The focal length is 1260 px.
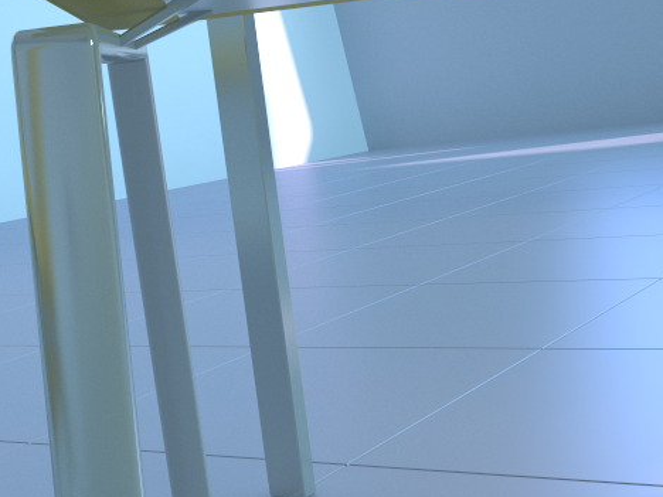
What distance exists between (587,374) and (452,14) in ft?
15.5

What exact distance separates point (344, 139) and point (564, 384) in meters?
4.85

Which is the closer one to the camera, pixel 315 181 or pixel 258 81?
pixel 258 81

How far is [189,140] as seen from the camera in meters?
5.07

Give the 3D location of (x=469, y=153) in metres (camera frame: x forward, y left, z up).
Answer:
(4.84, -0.53, 0.37)

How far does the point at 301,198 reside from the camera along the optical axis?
3664 mm

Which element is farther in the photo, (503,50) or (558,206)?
(503,50)

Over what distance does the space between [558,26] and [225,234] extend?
3.02 metres

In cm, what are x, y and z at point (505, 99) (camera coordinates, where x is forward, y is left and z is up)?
(568, -78, 67)

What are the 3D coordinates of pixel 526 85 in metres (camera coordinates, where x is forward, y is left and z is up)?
(5.62, -0.87, 0.73)

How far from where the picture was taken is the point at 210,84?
5.19 metres

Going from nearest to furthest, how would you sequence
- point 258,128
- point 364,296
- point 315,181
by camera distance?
point 258,128
point 364,296
point 315,181

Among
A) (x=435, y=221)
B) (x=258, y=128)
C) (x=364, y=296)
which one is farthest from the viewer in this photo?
(x=435, y=221)

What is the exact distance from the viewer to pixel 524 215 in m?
2.52

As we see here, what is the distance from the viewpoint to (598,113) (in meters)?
5.47

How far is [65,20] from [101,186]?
4378mm

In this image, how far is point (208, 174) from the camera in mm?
5161

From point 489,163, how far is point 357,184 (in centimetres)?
49

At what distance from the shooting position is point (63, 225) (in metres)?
0.34

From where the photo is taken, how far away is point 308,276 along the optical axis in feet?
6.69

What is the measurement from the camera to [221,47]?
0.88 m

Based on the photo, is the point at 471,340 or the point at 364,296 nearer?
the point at 471,340

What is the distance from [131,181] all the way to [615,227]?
61.6 inches
